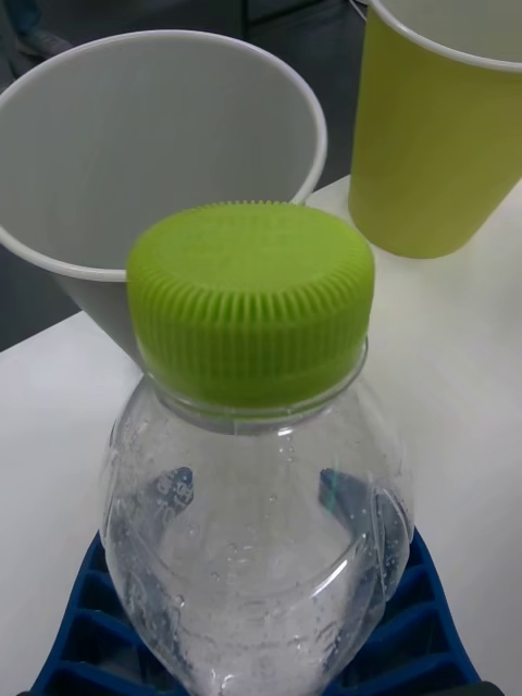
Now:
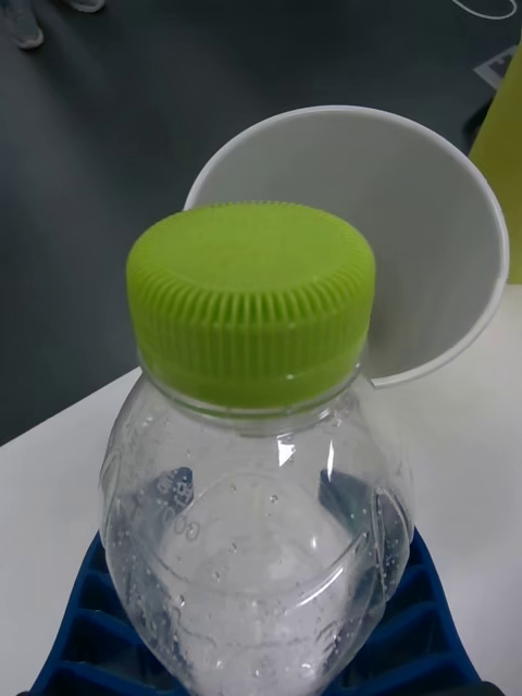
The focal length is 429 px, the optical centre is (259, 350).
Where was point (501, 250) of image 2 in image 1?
[317, 146]
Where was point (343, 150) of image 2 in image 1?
[182, 80]
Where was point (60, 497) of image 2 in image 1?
out of view
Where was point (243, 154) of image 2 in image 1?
[66, 76]
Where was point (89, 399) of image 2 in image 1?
out of view
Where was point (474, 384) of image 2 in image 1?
[375, 356]
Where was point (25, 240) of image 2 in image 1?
out of view
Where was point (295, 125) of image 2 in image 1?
[124, 49]
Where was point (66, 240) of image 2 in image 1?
[23, 266]
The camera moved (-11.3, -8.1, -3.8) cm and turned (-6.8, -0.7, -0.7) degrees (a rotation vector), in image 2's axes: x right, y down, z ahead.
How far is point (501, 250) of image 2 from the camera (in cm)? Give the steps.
Match in image 1: (317, 146)
Lens distortion: small
Without the rotation = (317, 146) rotated by (6.8, 0.7, 0.7) degrees = (329, 80)
Parallax in x = 329 - 501 = -172 px
Pixels from centre = 329 - 259 = 70 px
Depth = (focal length × move right - pixels from centre × move ahead) / parallax = (429 × (-11.3) - 70 × (-3.8)) / (-172) = (-4847.7 - (-266)) / (-172) = -4581.7 / (-172) = 26.6 cm
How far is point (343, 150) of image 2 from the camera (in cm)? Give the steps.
Match in image 1: (182, 80)
Lens distortion: small
Without the rotation = (182, 80) rotated by (6.8, 0.7, 0.7) degrees = (185, 2)
Parallax in x = 185 - 343 = -158 px
Pixels from centre = 185 - 259 = -74 px
Depth = (focal length × move right - pixels from centre × move ahead) / parallax = (429 × (-11.3) - (-74) × (-3.8)) / (-158) = (-4847.7 - 281.2) / (-158) = -5128.9 / (-158) = 32.5 cm
